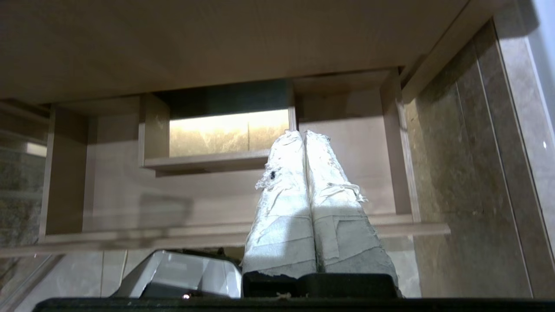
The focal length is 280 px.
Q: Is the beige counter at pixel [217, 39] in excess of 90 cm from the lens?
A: no
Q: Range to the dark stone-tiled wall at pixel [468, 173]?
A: That's 60.5 cm.
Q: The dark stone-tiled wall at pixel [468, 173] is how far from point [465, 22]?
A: 31.0 cm
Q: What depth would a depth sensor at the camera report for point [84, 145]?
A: Somewhere near 85.5 cm.
